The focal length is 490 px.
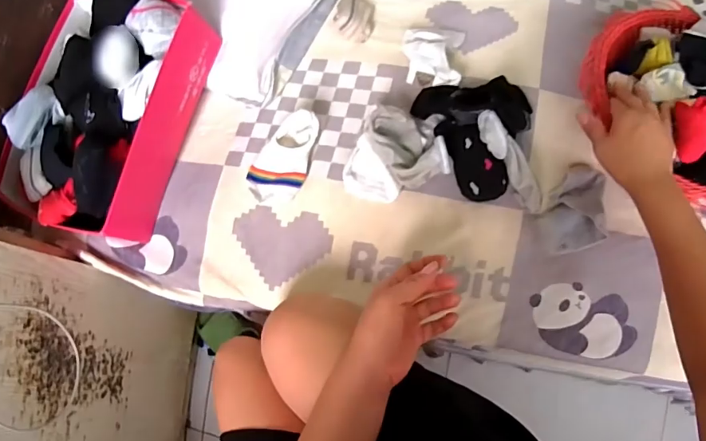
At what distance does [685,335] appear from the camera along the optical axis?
0.333 meters

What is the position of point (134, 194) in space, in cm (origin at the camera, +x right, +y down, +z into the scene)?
(-26.3, -3.3, 54.8)

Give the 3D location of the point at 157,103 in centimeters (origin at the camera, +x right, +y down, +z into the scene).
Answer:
(-23.5, -14.0, 54.2)

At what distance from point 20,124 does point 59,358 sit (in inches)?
12.06

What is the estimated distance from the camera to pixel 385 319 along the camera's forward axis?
0.416 metres

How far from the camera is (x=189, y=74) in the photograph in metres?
0.591

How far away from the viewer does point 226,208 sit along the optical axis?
1.987 ft

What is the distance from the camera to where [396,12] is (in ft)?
2.188

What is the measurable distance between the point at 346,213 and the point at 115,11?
0.406m

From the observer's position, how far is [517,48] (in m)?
0.627

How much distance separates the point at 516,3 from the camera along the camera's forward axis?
647 millimetres

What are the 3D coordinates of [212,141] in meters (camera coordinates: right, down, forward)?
(-0.189, -0.106, 0.638)

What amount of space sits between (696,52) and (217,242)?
628 millimetres

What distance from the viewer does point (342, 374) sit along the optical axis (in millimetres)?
402

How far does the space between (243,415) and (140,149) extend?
1.070 feet

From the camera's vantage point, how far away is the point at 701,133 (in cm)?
42.6

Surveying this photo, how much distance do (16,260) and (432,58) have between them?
1.841 feet

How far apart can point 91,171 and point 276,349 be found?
29.0 centimetres
